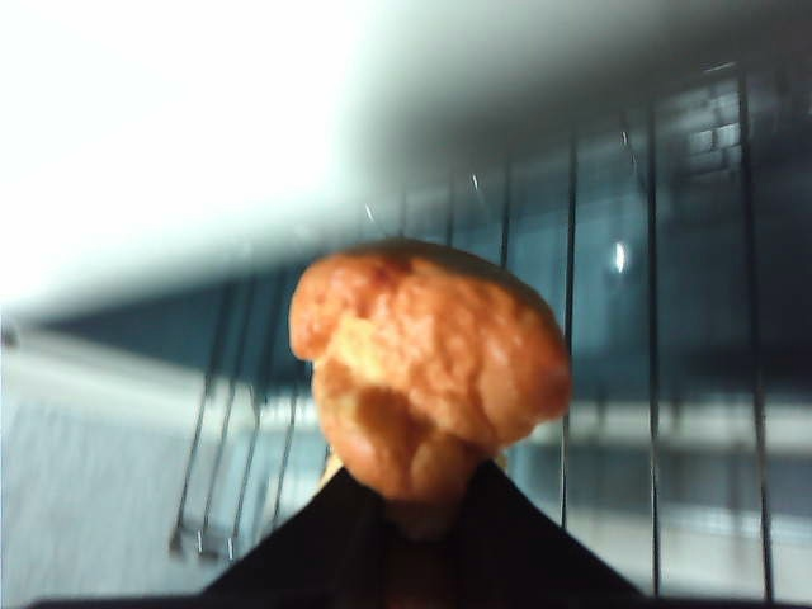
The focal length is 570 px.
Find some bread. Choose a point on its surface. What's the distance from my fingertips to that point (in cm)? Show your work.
Where the fingertips would meet: pixel (420, 440), depth ≈ 12.3 cm
Bread: pixel (440, 362), depth ≈ 8.6 cm
Forward = object depth - fingertip depth = 8.6 - 12.3 = -3.7 cm
Right of the fingertips ≈ 0.3 cm
Down from the fingertips ≈ -2.1 cm
Distance = √(forward² + right² + down²) = √((-3.7)² + 0.3² + (-2.1)²) = 4.3 cm
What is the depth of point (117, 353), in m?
0.242
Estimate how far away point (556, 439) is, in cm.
21.9
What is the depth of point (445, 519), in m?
0.087
